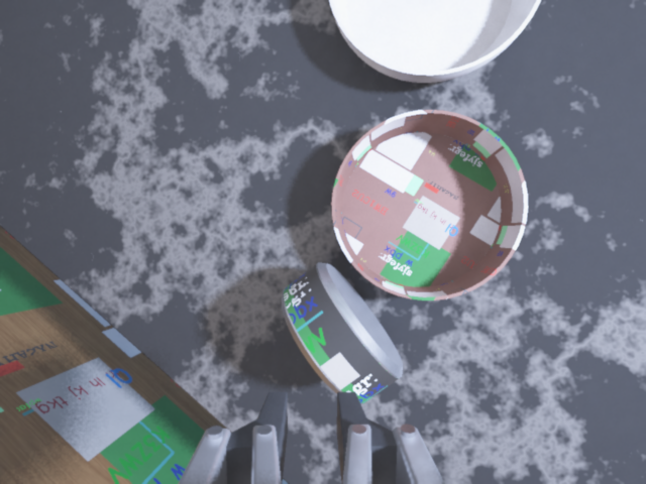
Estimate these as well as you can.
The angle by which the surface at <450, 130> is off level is 85°.
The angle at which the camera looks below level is 83°.
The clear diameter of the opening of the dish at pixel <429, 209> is 11.5 cm.
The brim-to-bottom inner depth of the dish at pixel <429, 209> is 3.4 cm.
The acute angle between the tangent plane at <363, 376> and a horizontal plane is 31°.
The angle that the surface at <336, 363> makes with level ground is 10°.
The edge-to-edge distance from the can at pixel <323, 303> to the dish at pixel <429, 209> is 1.2 cm.
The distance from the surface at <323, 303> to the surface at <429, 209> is 11.5 cm.
